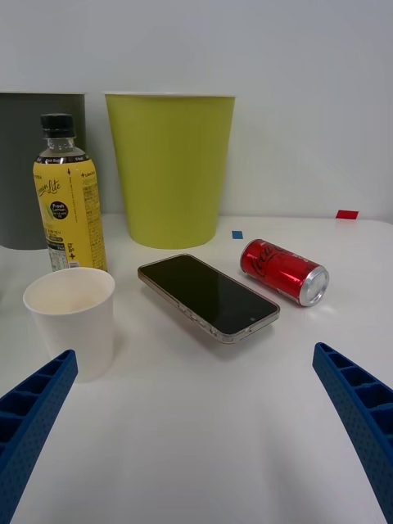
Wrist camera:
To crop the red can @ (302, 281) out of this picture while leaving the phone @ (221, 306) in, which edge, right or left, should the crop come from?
right

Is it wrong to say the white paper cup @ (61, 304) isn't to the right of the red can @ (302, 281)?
no

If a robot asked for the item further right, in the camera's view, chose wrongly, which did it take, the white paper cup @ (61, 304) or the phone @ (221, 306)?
the white paper cup

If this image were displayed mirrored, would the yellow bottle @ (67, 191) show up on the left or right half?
right

